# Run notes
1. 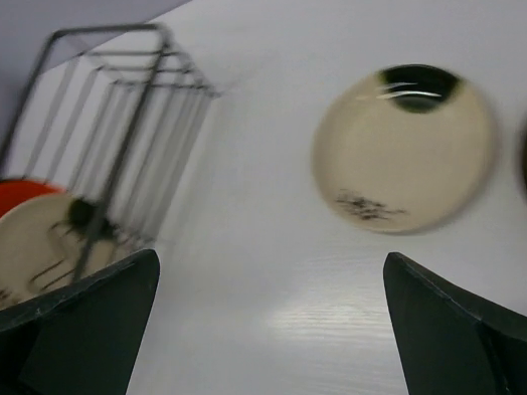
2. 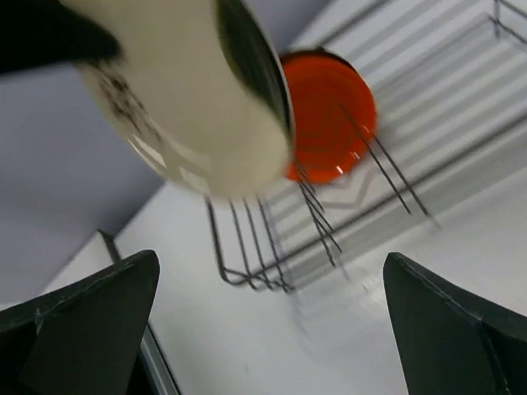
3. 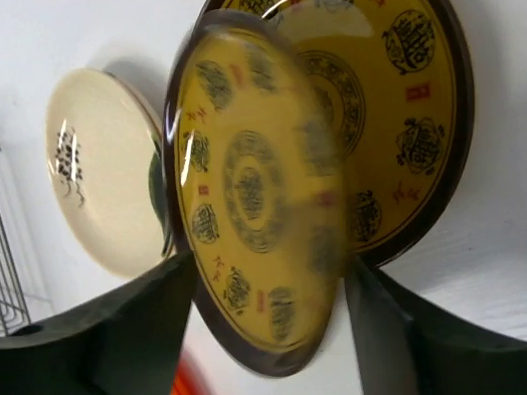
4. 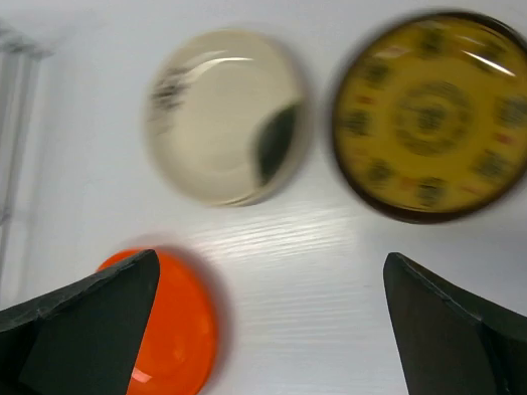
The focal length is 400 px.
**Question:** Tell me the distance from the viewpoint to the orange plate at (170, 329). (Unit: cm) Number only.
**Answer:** 37.4

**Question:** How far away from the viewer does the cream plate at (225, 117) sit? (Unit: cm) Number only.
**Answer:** 36.0

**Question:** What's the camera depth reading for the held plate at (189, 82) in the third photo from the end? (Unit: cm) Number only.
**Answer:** 21.6

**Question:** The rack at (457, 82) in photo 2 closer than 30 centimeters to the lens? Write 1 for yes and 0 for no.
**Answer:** 0

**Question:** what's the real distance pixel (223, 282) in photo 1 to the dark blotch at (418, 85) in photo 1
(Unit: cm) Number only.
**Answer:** 26.4

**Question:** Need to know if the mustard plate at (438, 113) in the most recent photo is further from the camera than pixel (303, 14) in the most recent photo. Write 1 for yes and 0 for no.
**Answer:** 0

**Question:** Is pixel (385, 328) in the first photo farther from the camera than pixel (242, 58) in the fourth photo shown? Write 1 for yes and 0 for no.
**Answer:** 0

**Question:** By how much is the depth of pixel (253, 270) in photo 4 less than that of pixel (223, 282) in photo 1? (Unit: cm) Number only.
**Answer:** 5.8

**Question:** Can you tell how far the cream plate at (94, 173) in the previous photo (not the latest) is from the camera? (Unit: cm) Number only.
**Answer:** 32.6

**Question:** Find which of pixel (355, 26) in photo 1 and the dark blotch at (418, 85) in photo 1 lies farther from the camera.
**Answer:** pixel (355, 26) in photo 1

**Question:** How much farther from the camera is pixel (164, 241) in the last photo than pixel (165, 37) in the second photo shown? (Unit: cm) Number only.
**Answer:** 18.0

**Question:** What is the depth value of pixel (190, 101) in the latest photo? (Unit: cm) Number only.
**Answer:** 37.6

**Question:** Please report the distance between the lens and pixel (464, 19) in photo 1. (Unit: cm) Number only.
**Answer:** 34.5

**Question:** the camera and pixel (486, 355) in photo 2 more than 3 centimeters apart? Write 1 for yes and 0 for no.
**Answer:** 1

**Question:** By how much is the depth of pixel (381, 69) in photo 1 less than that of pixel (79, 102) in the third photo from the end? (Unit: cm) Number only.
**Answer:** 26.6

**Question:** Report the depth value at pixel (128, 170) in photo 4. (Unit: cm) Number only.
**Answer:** 40.9

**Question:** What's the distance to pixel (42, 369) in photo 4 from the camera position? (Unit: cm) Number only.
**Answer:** 8.1

